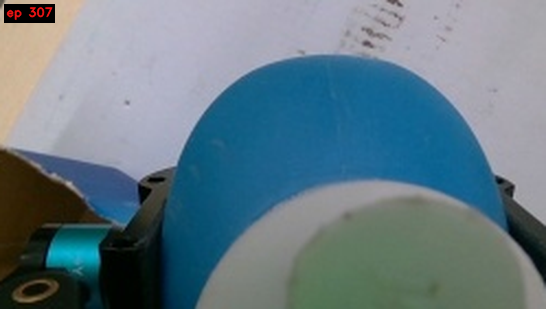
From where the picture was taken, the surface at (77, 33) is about 48.0cm away.
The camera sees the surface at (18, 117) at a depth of 49.4cm.
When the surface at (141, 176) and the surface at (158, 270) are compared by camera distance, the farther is the surface at (141, 176).
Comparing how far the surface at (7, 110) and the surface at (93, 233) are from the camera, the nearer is the surface at (93, 233).
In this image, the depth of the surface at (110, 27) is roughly 47.6cm.
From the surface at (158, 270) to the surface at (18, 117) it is 47.8cm.
